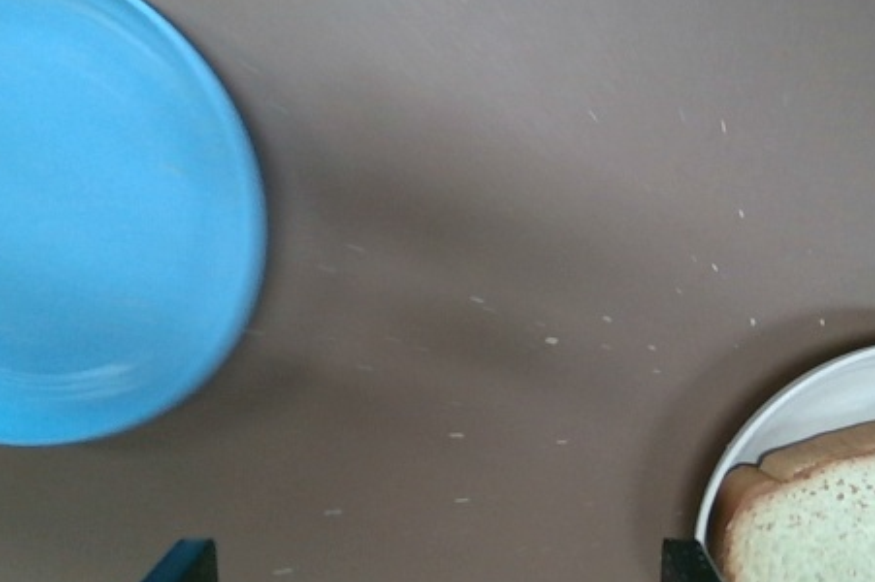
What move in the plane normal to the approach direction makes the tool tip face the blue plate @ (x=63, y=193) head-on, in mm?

163 to the left, then 81 up

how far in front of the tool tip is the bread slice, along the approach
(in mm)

190

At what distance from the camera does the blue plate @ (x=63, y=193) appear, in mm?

302

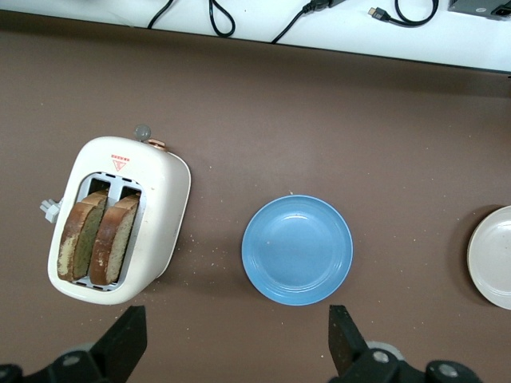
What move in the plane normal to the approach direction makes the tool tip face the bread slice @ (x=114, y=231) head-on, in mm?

153 to the left, then 4 up

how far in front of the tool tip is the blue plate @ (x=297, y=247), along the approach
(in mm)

396

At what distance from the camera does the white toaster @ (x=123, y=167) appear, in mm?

397

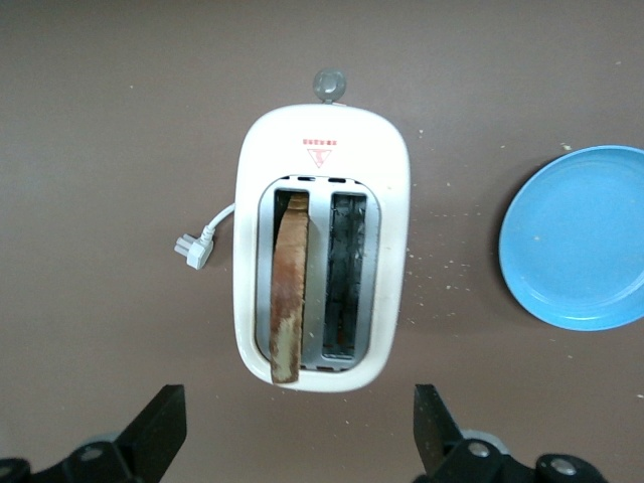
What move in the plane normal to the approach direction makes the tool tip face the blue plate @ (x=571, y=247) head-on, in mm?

279 to the right, then 38 up

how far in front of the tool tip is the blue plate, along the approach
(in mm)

264

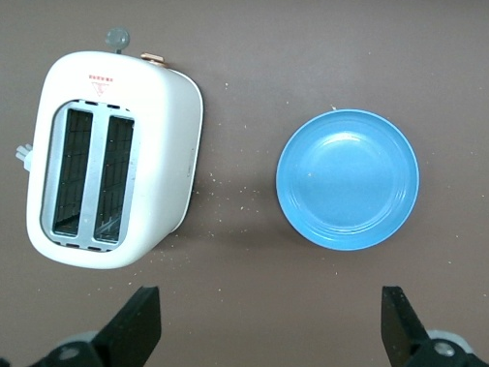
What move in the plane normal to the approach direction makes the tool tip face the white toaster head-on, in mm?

181 to the left, then 33 up

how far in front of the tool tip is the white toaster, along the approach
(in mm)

224

